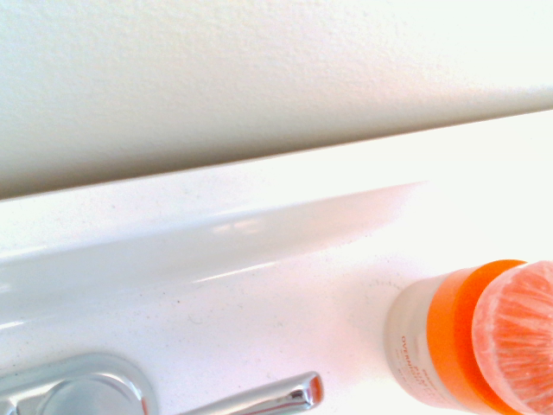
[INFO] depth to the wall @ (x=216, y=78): 17cm.
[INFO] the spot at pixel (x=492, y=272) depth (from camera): 18cm.
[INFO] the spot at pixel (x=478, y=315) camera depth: 17cm.
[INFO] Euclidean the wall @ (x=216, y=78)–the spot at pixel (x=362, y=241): 11cm.
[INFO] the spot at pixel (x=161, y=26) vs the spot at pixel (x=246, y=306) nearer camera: The spot at pixel (x=161, y=26).
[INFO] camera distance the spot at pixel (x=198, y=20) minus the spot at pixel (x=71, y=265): -3cm.
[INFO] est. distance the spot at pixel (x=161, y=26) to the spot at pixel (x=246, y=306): 12cm.
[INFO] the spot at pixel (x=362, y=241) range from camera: 24cm.
